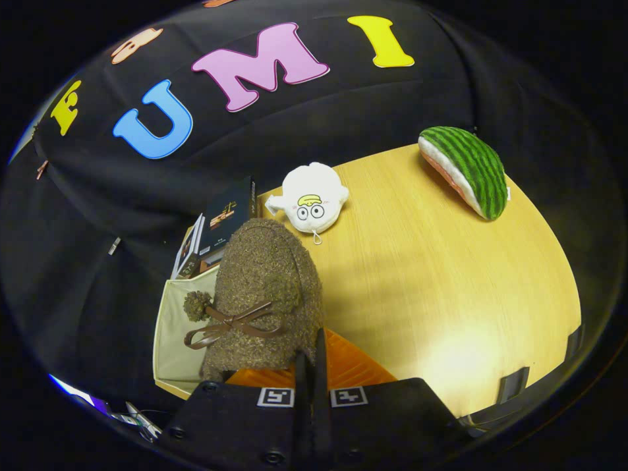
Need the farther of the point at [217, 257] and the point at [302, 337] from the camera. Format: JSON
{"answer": "point at [217, 257]"}
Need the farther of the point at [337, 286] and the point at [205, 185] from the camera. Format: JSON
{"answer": "point at [205, 185]"}
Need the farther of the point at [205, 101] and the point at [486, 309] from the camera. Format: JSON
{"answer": "point at [205, 101]"}
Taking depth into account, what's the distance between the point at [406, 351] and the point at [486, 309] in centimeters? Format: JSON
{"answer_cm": 16.6}
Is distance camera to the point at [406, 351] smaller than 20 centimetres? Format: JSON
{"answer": false}
